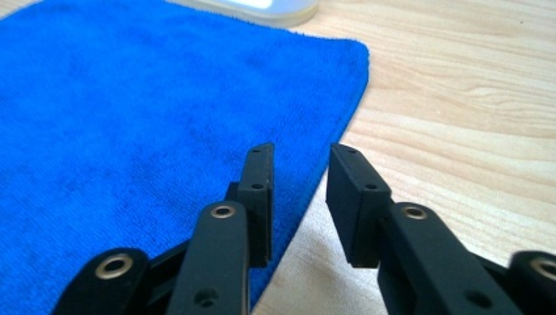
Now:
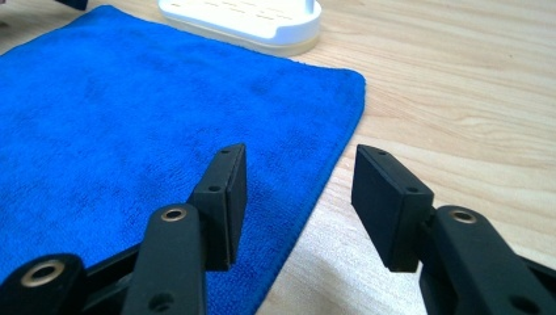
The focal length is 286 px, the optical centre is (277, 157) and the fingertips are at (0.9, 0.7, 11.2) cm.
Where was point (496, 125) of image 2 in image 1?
[507, 95]
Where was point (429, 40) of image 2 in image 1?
[435, 7]
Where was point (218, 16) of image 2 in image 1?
out of view
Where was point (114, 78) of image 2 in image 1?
[99, 54]
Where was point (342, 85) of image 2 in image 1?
[344, 56]
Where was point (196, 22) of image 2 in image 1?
out of view
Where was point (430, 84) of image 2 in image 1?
[437, 54]
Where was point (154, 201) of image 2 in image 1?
[147, 183]
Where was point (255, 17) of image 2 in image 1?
out of view
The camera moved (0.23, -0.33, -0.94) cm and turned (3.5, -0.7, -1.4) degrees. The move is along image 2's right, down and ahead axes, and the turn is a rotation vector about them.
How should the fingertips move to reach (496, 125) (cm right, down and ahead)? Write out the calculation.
In image 1: (507, 95)
Lens distortion: small
Without the rotation = (507, 95) rotated by (-3.5, 0.7, 1.4) degrees = (512, 118)
Shift in x = 512 - 496 = 16 px
Pixels from centre = 512 - 277 = 235 px
Depth = (focal length * move right - pixels from centre * move ahead) / shift = (286 * 0.23 - 235 * (-0.94)) / 16 = (65.78 - (-220.9)) / 16 = 286.68 / 16 = 17.9 cm
Right of the camera ~ 13.9 cm
Down from the camera ~ -2.0 cm
Offset = (right, down, depth) - fingertips = (13.9, -2.0, 17.9) - (0.9, 0.7, 11.2) = (13.0, -2.7, 6.7) cm
If I closed now, would that point be between the fingertips? no
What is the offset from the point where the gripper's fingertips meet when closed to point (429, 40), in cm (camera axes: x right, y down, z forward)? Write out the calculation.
In image 1: (435, 7)
Lens distortion: small
Without the rotation = (435, 7) rotated by (-3.5, 0.7, 1.4) degrees = (438, 31)
Shift in x = 438 - 429 = 9 px, too small to triangulate
Depth by eye ~ 24.9 cm
Right of the camera ~ 13.4 cm
Down from the camera ~ -10.3 cm
Offset = (right, down, depth) - fingertips = (13.4, -10.3, 24.9) - (0.9, 0.7, 11.2) = (12.5, -11.0, 13.7) cm
If I closed now, would that point be between the fingertips? no
